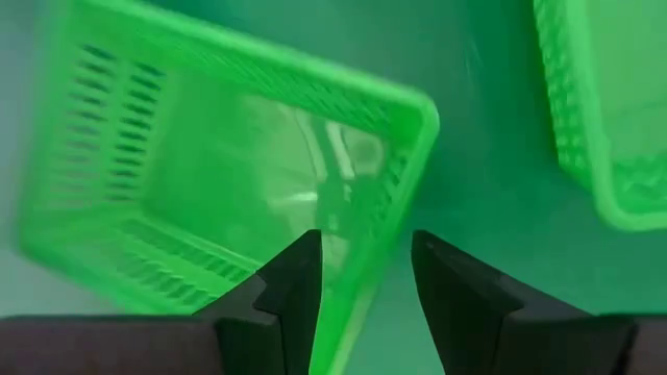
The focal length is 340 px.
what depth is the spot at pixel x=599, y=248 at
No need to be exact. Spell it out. Fifteen centimetres
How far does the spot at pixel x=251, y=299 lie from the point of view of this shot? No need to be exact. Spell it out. Six centimetres
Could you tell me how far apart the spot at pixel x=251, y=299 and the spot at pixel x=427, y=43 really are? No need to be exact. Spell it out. Fourteen centimetres
